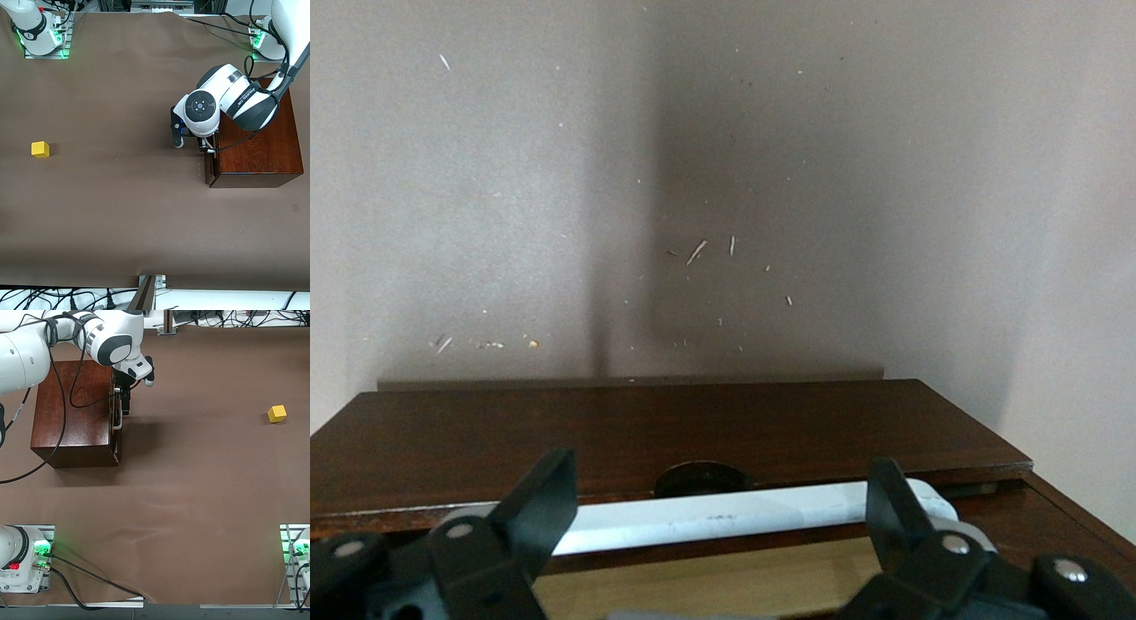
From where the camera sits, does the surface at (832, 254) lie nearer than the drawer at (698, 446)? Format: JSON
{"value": false}
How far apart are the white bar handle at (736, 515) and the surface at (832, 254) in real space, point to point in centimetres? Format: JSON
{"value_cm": 18.7}
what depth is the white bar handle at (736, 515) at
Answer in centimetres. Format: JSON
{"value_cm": 15.9}
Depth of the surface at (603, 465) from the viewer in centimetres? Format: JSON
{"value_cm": 20.6}
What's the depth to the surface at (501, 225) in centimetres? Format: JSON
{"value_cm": 25.8}
